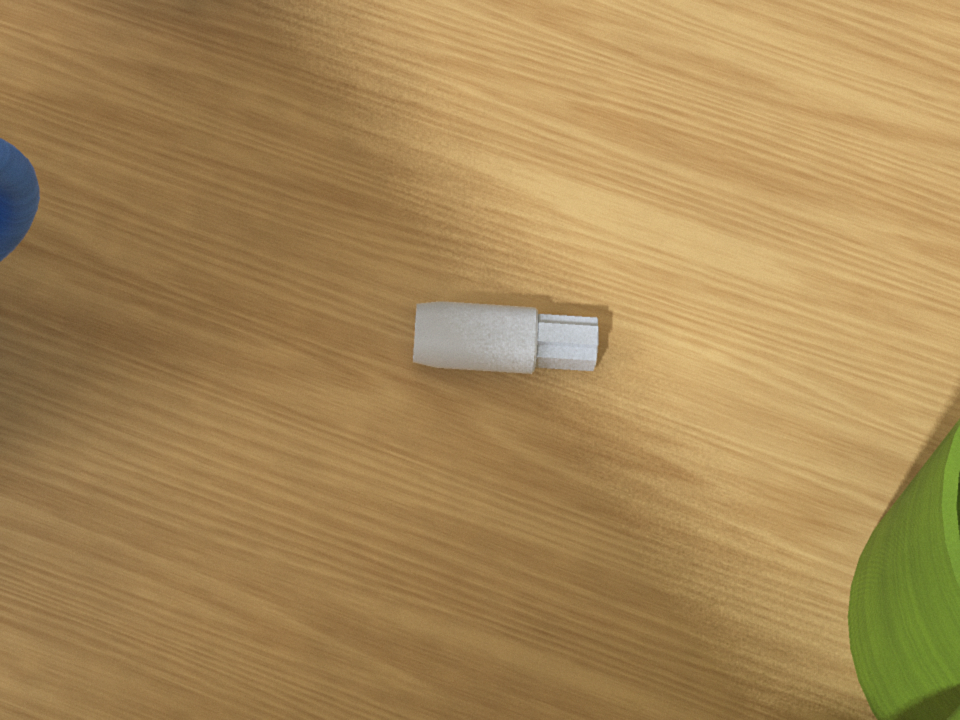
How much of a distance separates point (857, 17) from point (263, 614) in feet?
0.755

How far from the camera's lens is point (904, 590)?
42.7 centimetres

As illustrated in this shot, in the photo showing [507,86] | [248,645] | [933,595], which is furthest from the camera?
[507,86]

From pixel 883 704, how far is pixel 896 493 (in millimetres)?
57

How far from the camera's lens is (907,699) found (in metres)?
0.443

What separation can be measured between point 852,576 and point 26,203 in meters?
0.214

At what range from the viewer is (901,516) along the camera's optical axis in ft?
1.438

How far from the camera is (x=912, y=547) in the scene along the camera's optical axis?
42.1 cm

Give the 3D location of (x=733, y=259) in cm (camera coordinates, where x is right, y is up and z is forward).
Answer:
(6.5, 2.6, 51.2)

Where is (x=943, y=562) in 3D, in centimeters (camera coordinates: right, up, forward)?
(9.3, -4.1, 40.0)

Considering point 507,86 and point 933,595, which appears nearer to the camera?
point 933,595

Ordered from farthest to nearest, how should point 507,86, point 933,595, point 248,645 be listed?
1. point 507,86
2. point 248,645
3. point 933,595

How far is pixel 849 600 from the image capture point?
47.7 cm

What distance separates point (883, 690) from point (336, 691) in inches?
4.94

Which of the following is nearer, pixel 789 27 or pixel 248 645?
pixel 248 645

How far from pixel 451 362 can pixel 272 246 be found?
0.188 feet

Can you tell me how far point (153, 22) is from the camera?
529 millimetres

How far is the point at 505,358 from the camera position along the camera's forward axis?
1.594 ft

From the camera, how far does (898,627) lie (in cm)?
43.4

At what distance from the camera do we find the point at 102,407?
485 millimetres

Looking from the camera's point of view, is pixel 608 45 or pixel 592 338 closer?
pixel 592 338

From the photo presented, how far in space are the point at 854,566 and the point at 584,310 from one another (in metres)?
0.092

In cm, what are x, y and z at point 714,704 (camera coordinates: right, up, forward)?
(5.5, -8.0, 46.5)
